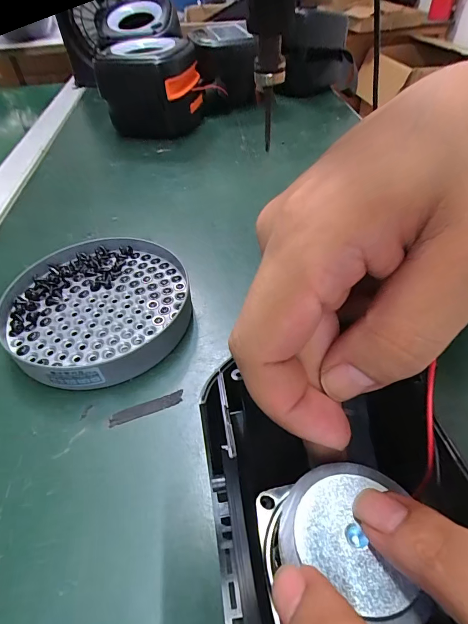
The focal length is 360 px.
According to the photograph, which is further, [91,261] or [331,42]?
[331,42]

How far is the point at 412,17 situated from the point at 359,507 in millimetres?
2515

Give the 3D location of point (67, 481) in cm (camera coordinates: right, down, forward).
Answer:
(-7.7, 7.9, 16.7)

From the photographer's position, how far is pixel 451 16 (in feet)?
6.167

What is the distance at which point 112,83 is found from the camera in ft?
1.343

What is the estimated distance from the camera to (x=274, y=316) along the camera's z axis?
10.1 centimetres

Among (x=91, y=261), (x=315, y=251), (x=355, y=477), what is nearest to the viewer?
(x=315, y=251)

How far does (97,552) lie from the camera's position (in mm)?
147

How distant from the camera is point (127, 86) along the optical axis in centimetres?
40.8

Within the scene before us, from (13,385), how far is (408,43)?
2.442 metres

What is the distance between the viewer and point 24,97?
0.929m

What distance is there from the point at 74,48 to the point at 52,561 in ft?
2.363

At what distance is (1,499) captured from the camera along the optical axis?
162mm

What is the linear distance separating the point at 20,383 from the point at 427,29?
2.535 meters

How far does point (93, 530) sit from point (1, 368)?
11.2 cm

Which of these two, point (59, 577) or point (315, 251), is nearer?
point (315, 251)

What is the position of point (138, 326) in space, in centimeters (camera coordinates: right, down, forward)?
(-5.8, 0.9, 21.9)

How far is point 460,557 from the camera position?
0.082 meters

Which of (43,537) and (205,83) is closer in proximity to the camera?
(43,537)

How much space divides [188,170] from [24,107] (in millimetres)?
853

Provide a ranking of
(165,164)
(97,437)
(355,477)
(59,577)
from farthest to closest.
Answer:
(165,164), (97,437), (59,577), (355,477)

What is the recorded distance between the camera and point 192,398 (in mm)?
195

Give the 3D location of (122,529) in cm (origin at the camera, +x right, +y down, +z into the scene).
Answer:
(-4.7, 9.1, 15.2)
